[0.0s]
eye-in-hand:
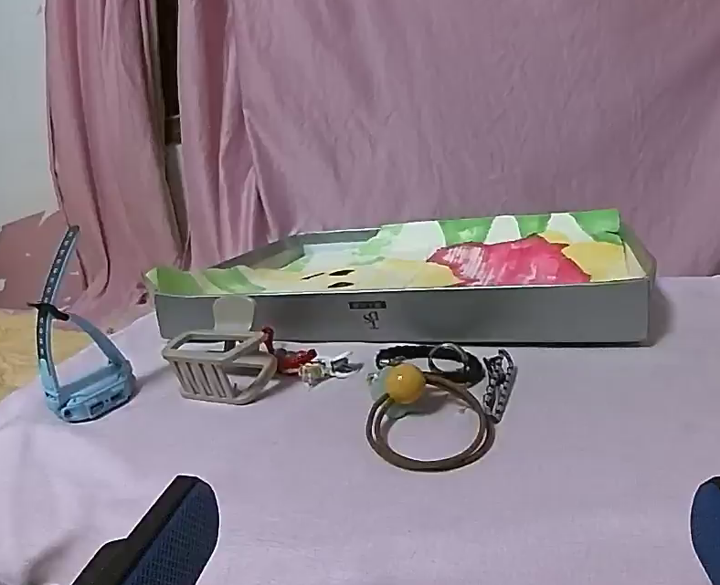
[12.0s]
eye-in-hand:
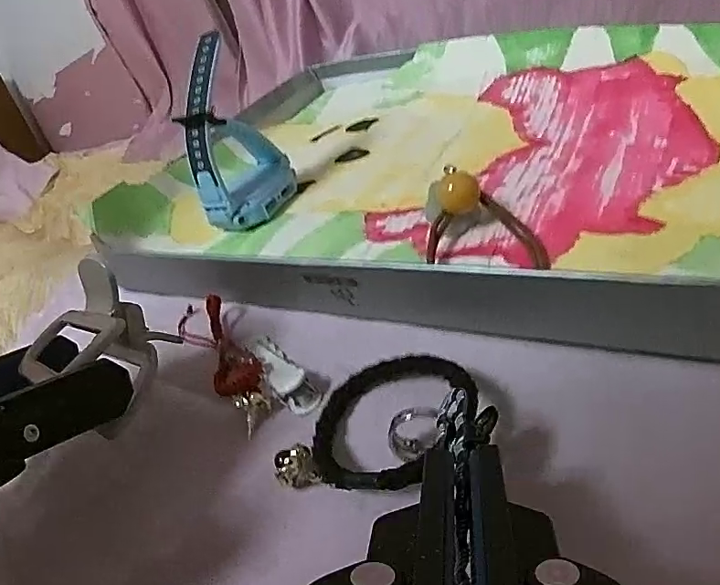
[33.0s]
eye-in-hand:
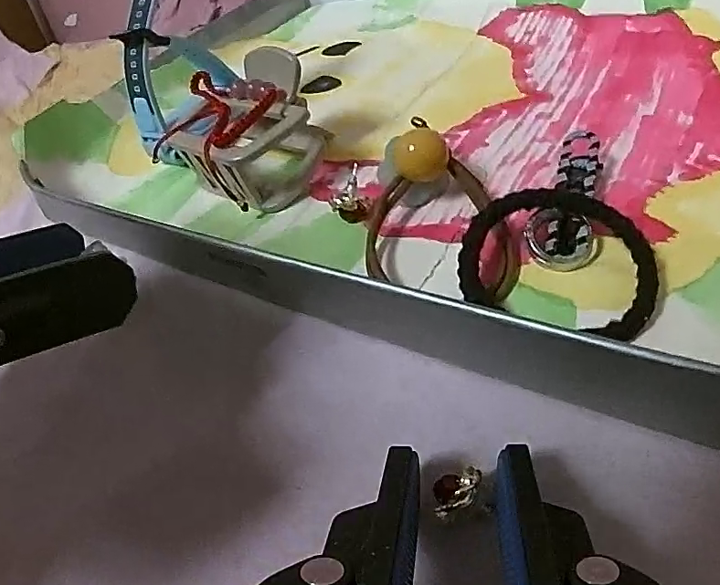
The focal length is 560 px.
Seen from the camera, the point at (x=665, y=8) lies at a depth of 235 mm.
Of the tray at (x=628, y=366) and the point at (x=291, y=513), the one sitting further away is the point at (x=291, y=513).
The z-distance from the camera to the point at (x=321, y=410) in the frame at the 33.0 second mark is 147 mm.
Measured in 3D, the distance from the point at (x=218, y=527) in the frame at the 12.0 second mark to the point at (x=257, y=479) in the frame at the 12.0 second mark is 21 mm.
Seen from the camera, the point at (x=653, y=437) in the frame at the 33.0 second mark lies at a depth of 118 mm.
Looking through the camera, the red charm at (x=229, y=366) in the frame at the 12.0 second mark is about 217 mm away.
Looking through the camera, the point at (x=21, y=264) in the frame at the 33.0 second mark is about 162 mm away.
